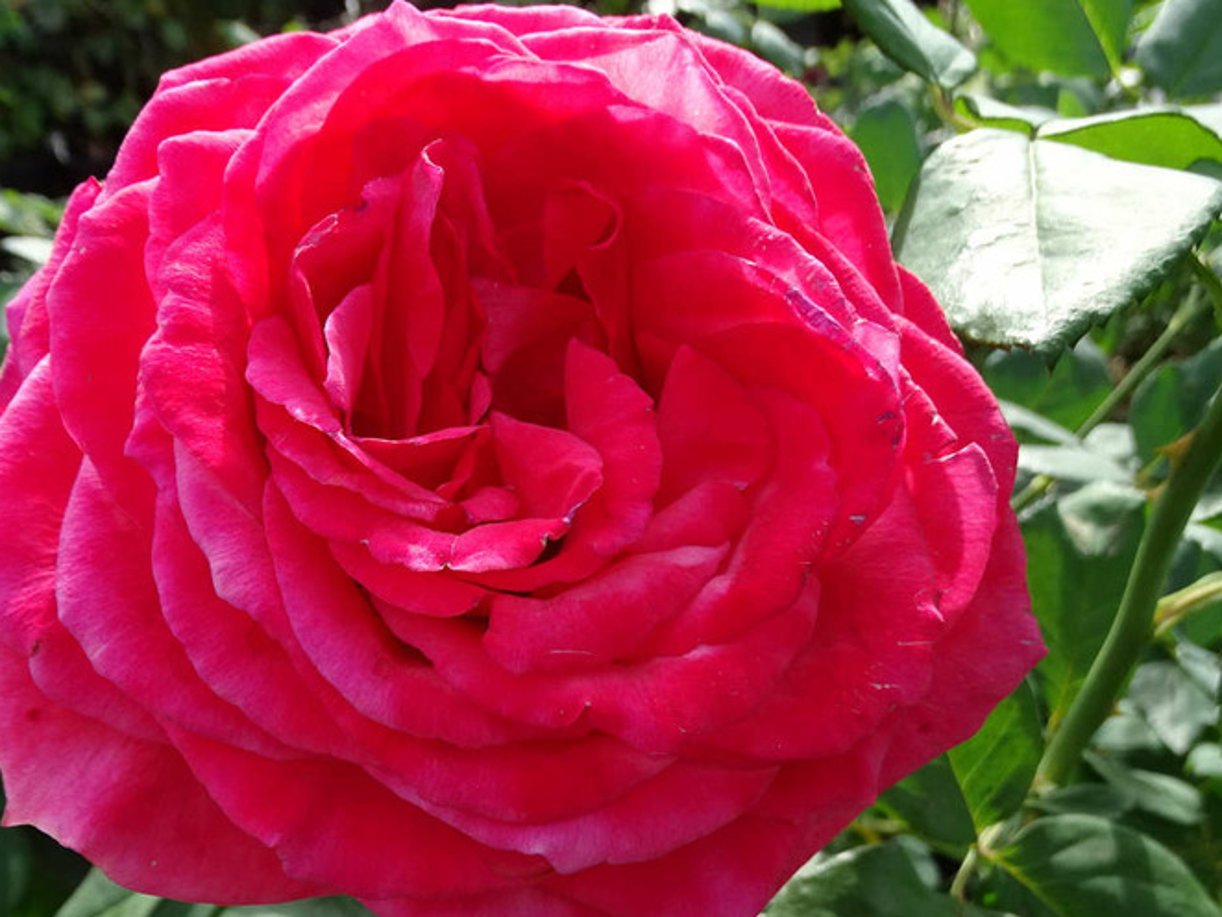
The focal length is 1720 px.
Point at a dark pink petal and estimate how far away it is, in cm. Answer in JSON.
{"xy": [115, 797], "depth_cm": 17.3}
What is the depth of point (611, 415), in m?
0.175
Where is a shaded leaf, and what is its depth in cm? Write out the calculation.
Position in the image: (1080, 577)
Edges: (1052, 710), (1099, 485)
Apparent size = √((1099 − 1052)² + (710 − 485)²) = 230 px
Actual size ≈ 3.2 cm
Depth = focal length × actual size ÷ apparent size = 1720 × 3.2 ÷ 230 = 23.9 cm
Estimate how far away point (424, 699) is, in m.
0.161
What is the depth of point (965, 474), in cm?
17.0
